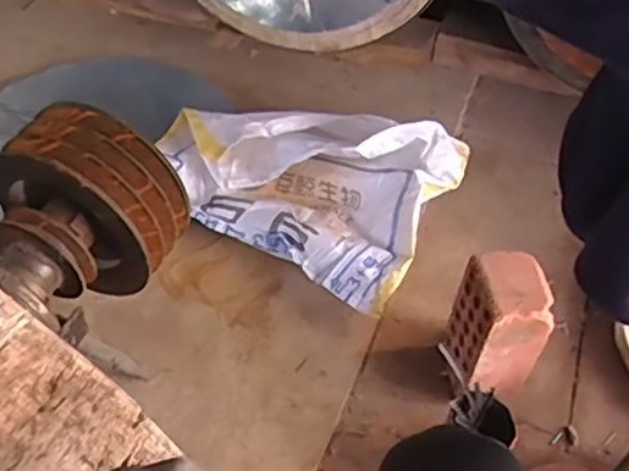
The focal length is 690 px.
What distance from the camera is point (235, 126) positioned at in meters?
1.189

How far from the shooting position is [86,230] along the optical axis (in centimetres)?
66.6

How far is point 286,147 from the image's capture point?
1.166 m

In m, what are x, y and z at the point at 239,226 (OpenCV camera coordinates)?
(-0.120, -0.015, 1.117)

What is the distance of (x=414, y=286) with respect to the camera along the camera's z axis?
112.7 cm

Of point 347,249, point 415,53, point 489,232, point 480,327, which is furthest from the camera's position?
point 415,53

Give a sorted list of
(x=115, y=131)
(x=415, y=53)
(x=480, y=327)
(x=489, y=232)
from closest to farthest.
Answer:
1. (x=115, y=131)
2. (x=480, y=327)
3. (x=489, y=232)
4. (x=415, y=53)

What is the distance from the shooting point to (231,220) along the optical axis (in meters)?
1.123

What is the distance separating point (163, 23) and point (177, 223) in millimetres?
912

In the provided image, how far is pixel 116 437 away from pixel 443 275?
32.89 inches

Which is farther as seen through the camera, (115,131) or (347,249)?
(347,249)

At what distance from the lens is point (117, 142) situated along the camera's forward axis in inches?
25.42

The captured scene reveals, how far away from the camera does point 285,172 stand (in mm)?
1180

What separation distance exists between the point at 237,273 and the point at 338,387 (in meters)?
0.250

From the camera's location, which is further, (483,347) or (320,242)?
(320,242)

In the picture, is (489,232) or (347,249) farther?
(489,232)

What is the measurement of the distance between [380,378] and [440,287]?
7.61 inches

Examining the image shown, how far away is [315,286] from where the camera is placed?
1.079 meters

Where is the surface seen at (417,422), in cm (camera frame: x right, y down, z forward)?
(14.3, 26.3, 98.2)

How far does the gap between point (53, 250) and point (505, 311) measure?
524 millimetres

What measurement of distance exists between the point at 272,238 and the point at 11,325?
761 millimetres

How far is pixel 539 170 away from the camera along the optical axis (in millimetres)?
1286

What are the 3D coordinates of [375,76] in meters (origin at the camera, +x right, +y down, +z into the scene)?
(0.124, -0.326, 1.430)
